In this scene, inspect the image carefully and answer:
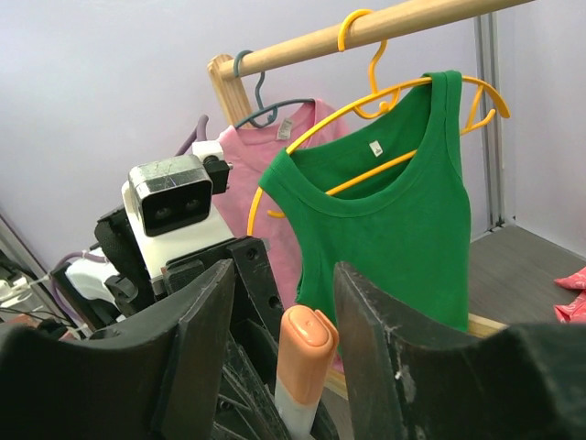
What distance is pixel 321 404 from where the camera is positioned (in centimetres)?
18.1

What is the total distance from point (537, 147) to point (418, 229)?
477 millimetres

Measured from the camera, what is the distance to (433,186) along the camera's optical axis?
1.556ft

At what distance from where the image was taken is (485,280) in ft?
2.517

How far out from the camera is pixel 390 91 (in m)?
0.409

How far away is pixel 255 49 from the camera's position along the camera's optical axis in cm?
63.7

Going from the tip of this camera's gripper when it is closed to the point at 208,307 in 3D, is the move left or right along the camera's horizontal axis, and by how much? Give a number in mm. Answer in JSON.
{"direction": "left", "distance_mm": 20}

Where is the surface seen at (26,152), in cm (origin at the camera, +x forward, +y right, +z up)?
(60.0, -44.2, 12.1)

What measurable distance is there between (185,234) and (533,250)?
84.3cm

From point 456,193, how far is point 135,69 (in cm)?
54.2

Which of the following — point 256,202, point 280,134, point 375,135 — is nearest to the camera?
point 256,202

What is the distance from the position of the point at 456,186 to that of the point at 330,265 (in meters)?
0.204

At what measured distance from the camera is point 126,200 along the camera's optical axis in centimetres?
21.4

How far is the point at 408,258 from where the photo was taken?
507mm

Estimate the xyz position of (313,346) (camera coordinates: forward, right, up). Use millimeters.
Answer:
(127, 9, -44)

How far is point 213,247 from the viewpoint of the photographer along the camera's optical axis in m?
0.221

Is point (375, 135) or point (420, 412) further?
point (375, 135)

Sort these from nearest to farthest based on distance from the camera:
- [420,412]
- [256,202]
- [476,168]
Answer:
[420,412], [256,202], [476,168]

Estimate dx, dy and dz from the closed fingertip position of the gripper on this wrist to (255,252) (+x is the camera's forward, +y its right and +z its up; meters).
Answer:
(0.076, -0.018, 0.000)

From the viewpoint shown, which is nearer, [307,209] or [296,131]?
[307,209]

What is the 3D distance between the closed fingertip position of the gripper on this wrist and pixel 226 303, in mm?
30

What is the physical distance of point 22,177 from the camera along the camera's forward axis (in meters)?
0.614

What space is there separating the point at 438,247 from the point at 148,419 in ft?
1.685

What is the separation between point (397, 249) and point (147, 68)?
0.500 m

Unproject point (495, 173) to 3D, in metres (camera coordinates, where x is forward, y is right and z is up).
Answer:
(0.880, 0.512, 0.124)

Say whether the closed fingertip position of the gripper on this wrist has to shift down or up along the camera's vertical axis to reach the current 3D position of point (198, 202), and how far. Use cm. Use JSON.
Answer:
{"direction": "up", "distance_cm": 3.1}

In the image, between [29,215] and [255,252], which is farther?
[29,215]
